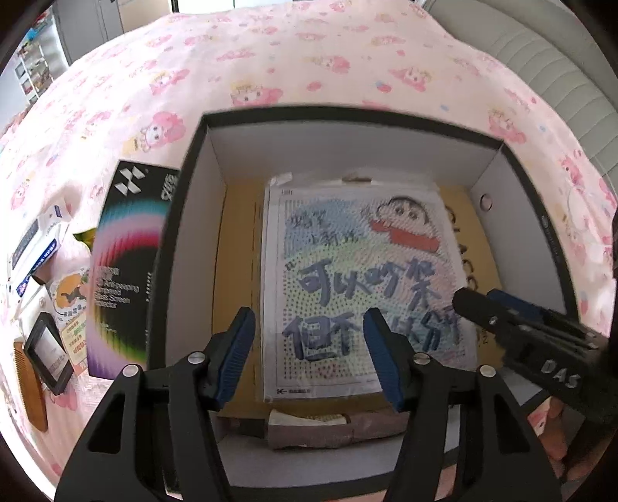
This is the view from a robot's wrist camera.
What's the depth of the surface at column 242, row 288 in this frame, in inches? -> 7.2
How far is the surface at column 223, row 312 away from the surface at column 495, row 155, in inches? -> 12.2
Not the pixel distance, the real one: how far is the surface at column 276, row 447 from the surface at column 256, row 351, in inches? -> 2.7
how far away is the surface at column 256, row 351 from the camera in this shot
In inches, please. -> 6.0
Along the optical axis, what's the offset from the surface at column 150, row 355 to the surface at column 495, row 155, in inches? -> 4.0
From the viewpoint of this shot, is the surface at column 484, row 299 under 2.6in away? -> no
